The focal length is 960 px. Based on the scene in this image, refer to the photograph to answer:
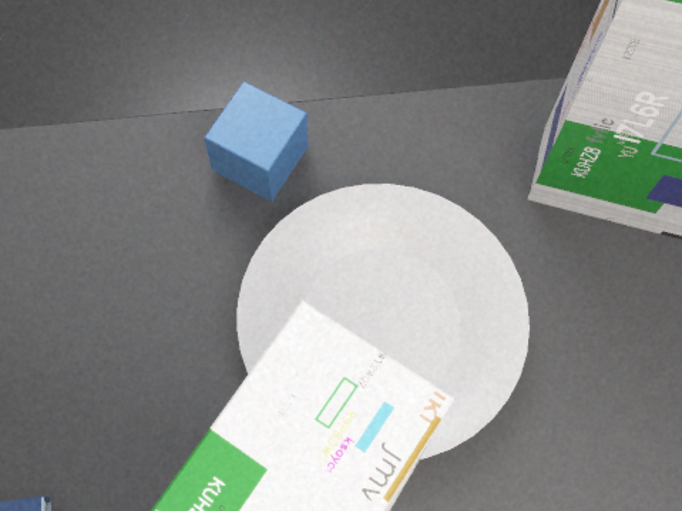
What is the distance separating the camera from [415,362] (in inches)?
22.00

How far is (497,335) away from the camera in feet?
1.82

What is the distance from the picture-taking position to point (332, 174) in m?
0.60

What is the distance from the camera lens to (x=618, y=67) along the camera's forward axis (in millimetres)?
453

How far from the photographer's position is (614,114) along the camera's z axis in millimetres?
489
